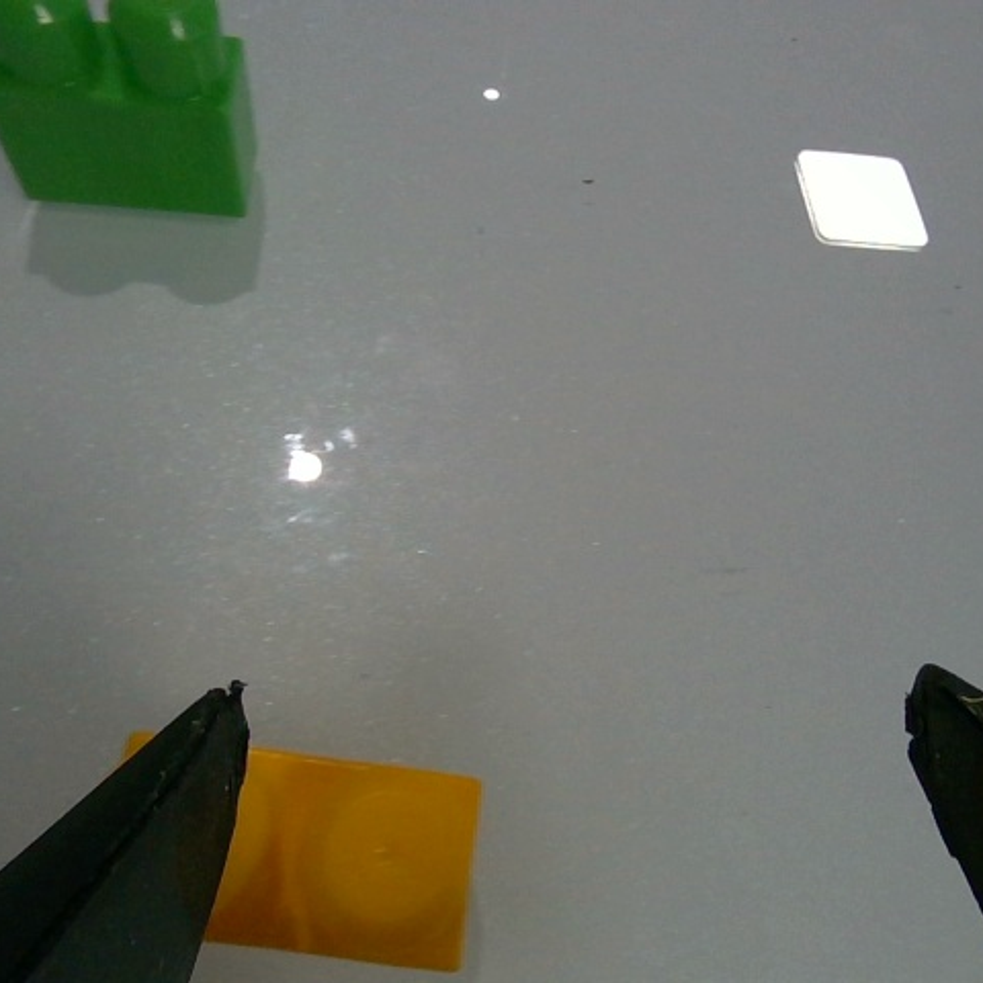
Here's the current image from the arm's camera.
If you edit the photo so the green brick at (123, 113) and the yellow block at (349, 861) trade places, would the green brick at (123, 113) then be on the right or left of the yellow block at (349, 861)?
Right.
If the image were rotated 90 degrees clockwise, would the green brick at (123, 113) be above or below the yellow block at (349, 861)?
Above.
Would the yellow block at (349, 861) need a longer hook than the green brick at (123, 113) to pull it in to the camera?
No.
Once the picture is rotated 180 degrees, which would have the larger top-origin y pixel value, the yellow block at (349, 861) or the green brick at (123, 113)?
The green brick.
